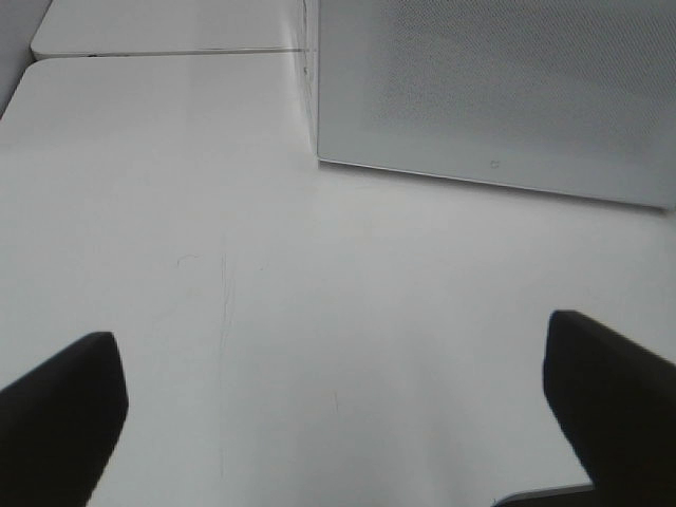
Question: I want to know how far the point at 169,414 is from the door at 496,86.
a. 172 millimetres
b. 368 millimetres
Answer: b

Question: Is the door at 496,86 at less than 180 millimetres from the camera?
a. Yes
b. No
Answer: b

Question: Give me the range from the camera to the point at 386,175.
a. 274 millimetres
b. 550 millimetres
Answer: b

Question: what is distance of the point at 217,121 to the camera
a. 1077 millimetres
b. 603 millimetres
Answer: b

Question: Can you estimate how far the point at 125,50 is from the point at 673,108?
a. 632 millimetres
b. 3988 millimetres
c. 2158 millimetres
d. 1168 millimetres
Answer: a

